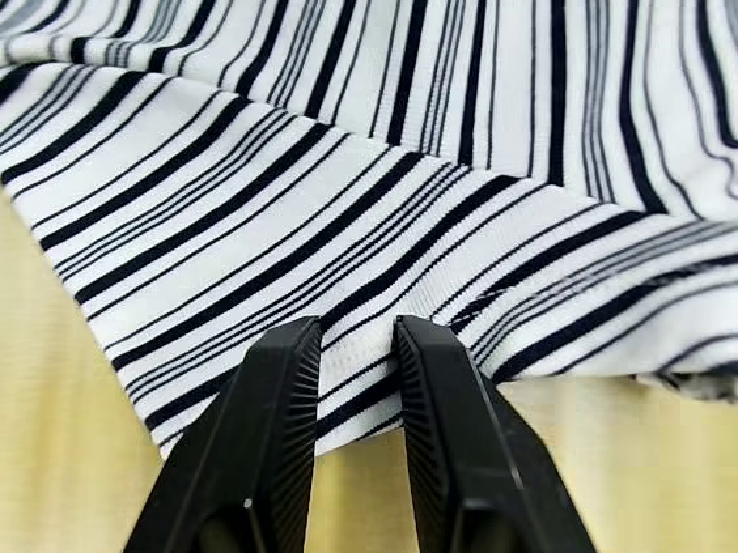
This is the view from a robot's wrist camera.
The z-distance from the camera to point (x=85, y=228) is 13 cm.
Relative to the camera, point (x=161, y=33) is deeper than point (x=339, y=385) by 4 cm.
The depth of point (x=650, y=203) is 10 cm.
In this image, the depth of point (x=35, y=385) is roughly 12 cm.
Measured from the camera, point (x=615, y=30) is 12 cm away.
